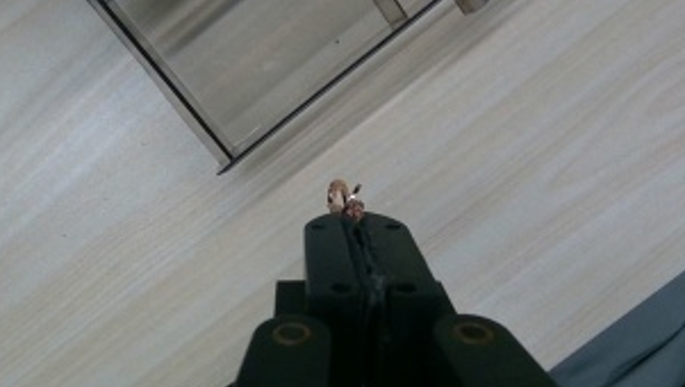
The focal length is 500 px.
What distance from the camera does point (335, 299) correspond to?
0.079 metres

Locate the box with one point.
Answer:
[228, 151]

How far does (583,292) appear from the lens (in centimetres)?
21.9

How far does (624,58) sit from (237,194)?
0.559 feet

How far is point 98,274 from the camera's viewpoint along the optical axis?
195mm

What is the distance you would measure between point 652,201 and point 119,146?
0.225 meters

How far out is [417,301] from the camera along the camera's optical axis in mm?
79

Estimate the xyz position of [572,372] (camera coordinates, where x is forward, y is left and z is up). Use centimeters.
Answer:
(28.1, -13.0, -10.1)

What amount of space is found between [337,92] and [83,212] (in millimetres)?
114

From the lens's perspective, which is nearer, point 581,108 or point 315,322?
point 315,322

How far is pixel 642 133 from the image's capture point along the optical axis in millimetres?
218

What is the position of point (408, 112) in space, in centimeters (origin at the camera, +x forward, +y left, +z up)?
(20.6, -2.7, 3.3)

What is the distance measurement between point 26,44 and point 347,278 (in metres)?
0.178

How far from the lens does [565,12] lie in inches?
8.33

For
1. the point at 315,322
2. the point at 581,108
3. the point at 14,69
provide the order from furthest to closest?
the point at 581,108
the point at 14,69
the point at 315,322

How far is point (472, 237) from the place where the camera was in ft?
0.696

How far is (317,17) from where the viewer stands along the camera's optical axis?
0.656 feet

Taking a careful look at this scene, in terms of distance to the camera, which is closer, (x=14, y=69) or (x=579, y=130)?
(x=14, y=69)
